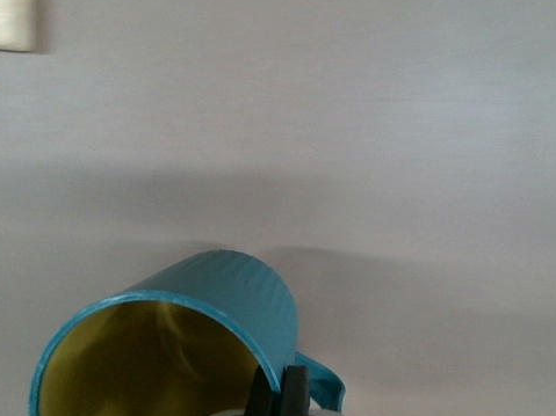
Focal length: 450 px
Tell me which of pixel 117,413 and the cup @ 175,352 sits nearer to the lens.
pixel 117,413
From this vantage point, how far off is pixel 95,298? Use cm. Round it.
28 centimeters
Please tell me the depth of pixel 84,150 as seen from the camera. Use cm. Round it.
27 centimeters
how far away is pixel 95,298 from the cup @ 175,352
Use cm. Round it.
8 centimeters
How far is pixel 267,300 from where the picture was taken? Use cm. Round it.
19 centimeters
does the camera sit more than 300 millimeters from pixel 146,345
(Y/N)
N
